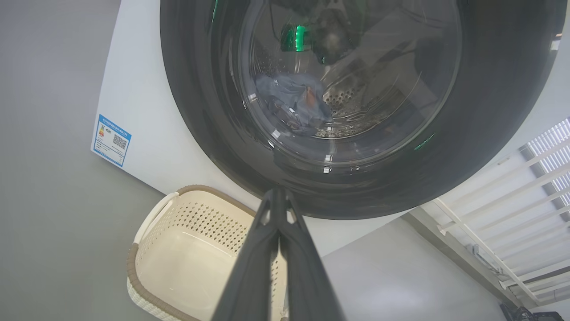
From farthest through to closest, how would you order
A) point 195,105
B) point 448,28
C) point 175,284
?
point 175,284, point 195,105, point 448,28

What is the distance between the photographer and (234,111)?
1.123 feet

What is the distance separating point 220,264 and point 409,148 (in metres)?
0.477

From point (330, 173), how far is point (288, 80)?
0.184 m

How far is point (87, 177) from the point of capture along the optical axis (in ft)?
1.466

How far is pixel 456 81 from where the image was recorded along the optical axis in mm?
279

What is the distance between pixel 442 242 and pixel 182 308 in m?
1.794

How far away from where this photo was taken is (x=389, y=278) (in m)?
0.966

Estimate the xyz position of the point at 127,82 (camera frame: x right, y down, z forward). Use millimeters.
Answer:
(-269, -149, 353)

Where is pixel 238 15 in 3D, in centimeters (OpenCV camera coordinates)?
(-6.6, -21.0, 28.6)

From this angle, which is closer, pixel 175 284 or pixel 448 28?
pixel 448 28

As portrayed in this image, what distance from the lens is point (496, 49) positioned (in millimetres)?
243

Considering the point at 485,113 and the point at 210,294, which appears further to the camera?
the point at 210,294

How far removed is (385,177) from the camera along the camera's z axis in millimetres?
366

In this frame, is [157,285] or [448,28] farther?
[157,285]

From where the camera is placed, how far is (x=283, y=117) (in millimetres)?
418

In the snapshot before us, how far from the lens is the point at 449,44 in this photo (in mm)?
262

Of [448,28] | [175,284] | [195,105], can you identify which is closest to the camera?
[448,28]

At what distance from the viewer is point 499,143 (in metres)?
0.288

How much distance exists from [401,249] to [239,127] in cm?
126.0

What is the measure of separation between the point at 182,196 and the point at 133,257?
14.4cm

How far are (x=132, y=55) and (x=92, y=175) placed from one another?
294mm

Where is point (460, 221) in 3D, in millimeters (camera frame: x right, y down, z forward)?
(1280, 370, 1566)
